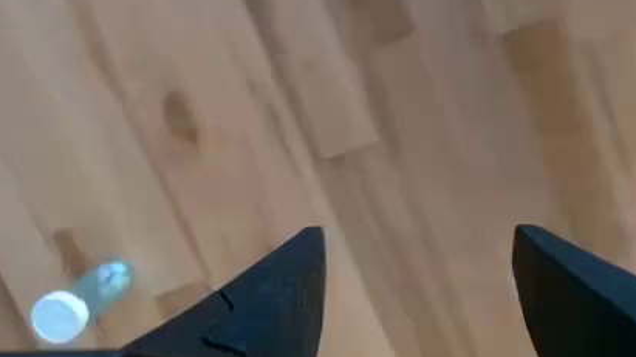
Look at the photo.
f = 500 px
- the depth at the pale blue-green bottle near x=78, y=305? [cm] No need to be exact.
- 29 centimeters
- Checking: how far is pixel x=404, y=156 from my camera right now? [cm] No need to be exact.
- 30 centimeters
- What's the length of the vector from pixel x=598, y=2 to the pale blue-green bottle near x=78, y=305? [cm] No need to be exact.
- 34 centimeters
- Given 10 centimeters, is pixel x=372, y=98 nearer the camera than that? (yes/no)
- No
